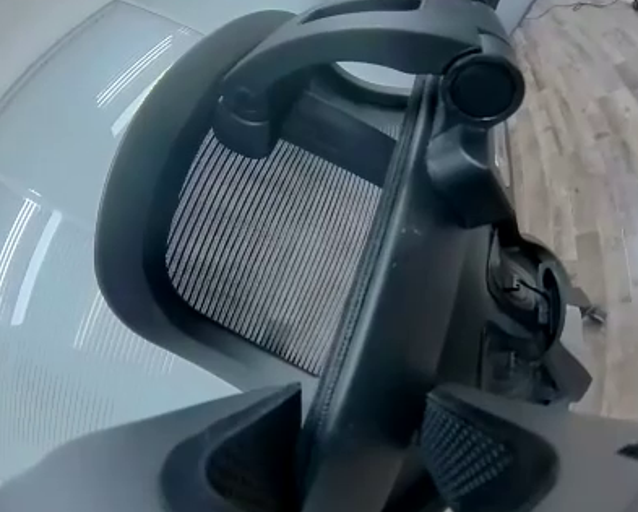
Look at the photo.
1. Check whether the distance from the camera to the surface at <526, 127> exceeds 0.47m.
[1] Yes
[2] No
1
2. What's the z-distance of the surface at <564, 192> from the camera?
[1] 1.194m
[2] 0.726m
2
3. Please give distance of the surface at <564, 192> from the surface at <526, 122>.
[1] 0.403m
[2] 0.578m
2
4. How far does the surface at <526, 156> lie from the point of view of this shot?
[1] 0.534m
[2] 0.951m
[3] 3.010m
[4] 1.692m
2
5. The surface at <526, 122> is it farther from camera than the surface at <578, 265>?
[1] Yes
[2] No
1
6. Camera-to-surface at <530, 213> range?
[1] 0.542m
[2] 0.857m
2
7. distance camera the surface at <560, 207>
[1] 2.921m
[2] 0.727m
[3] 1.457m
[4] 5.854m
2
